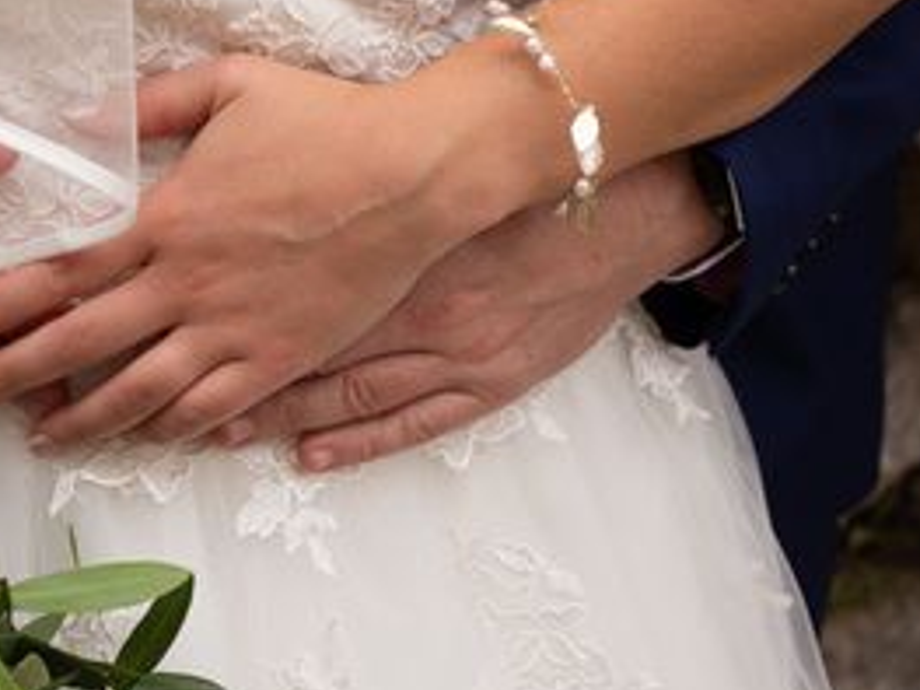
the pearl bracelet estimated length (m) = 0.060
the pearl bracelet depth estimate (m) = 0.957
